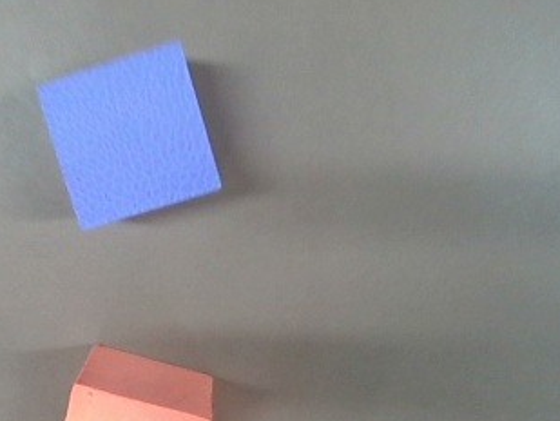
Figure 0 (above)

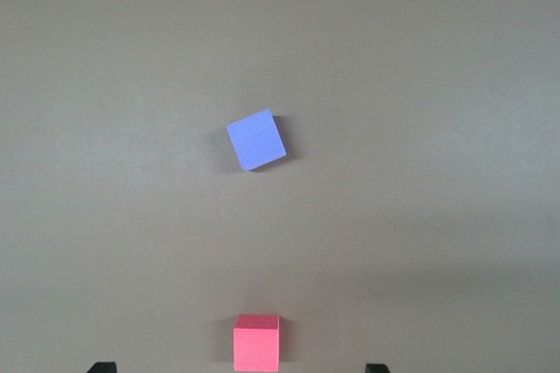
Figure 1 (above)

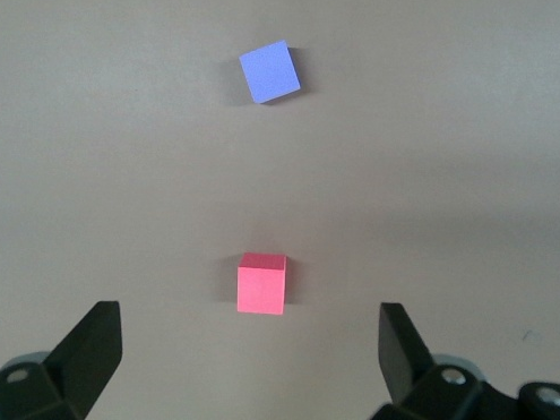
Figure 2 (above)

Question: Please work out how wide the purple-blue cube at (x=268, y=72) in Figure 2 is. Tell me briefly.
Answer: Just about 6.3 cm.

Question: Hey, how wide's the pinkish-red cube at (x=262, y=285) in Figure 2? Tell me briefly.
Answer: My estimate is 6.4 cm.

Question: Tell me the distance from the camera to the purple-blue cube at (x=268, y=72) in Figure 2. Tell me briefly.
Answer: I'd estimate 54.0 cm.

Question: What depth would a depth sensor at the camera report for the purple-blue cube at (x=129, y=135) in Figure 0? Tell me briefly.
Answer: 28.0 cm, roughly.

